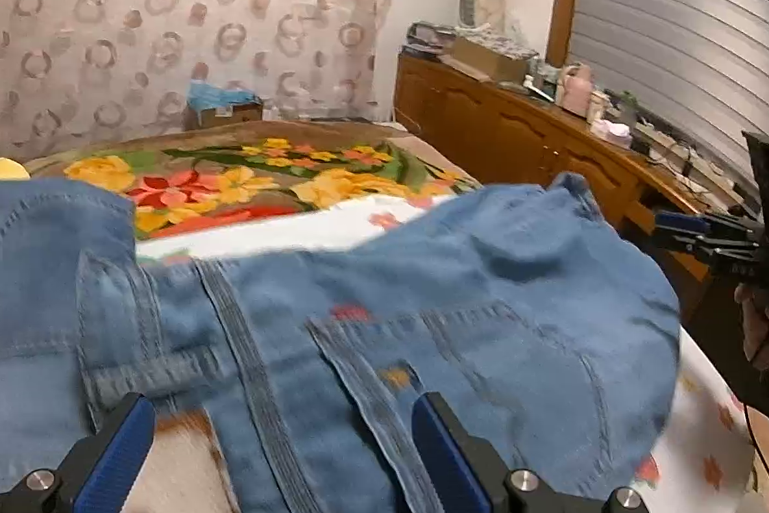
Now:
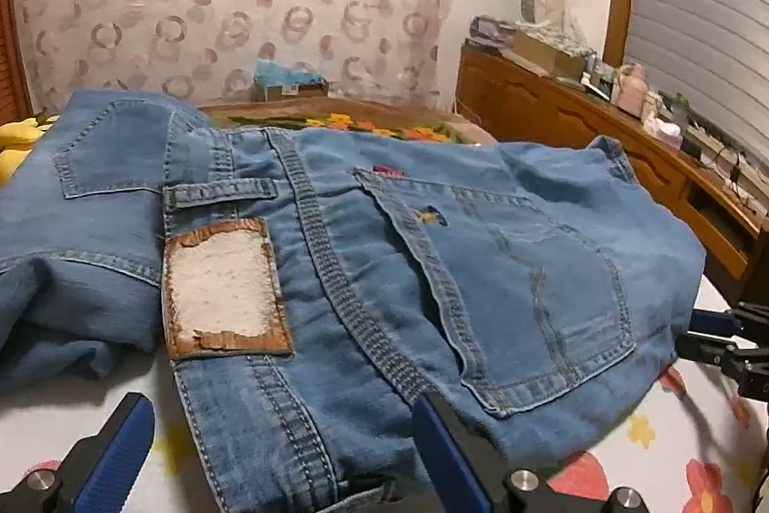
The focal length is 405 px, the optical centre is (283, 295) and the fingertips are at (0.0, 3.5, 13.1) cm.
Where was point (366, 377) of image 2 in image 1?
out of view
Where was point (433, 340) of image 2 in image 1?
out of view
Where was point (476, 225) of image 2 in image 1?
[451, 369]
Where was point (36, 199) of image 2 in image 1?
out of view
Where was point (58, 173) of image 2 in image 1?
out of view
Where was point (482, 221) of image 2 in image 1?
[457, 358]
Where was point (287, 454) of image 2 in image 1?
out of view
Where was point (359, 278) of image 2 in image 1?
[325, 490]
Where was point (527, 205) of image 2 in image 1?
[503, 312]
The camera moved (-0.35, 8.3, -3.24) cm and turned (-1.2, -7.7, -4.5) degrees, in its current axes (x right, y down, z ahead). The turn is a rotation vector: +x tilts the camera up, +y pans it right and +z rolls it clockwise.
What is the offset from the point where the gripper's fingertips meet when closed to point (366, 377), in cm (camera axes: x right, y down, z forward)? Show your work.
In image 1: out of view, so can't triangulate
Depth: about 14.5 cm
Right of the camera = (x - centre x) * depth / focal length = (366 - 283) * 14.5 / 405 = 3.0 cm
Down from the camera = (y - centre y) * depth / focal length = (377 - 295) * 14.5 / 405 = 2.9 cm
From the fingertips = (right, down, depth) - fingertips = (3.0, 2.9, 14.5) - (0.0, 3.5, 13.1) = (3.0, -0.6, 1.4) cm
Between the fingers? maybe
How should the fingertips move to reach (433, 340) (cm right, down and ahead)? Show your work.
In image 1: out of view, so can't triangulate
Depth: about 15.8 cm
Right of the camera: about 6.2 cm
Down from the camera: about 1.8 cm
From the fingertips = (right, down, depth) - fingertips = (6.2, 1.8, 15.8) - (0.0, 3.5, 13.1) = (6.2, -1.7, 2.7) cm
Between the fingers? no
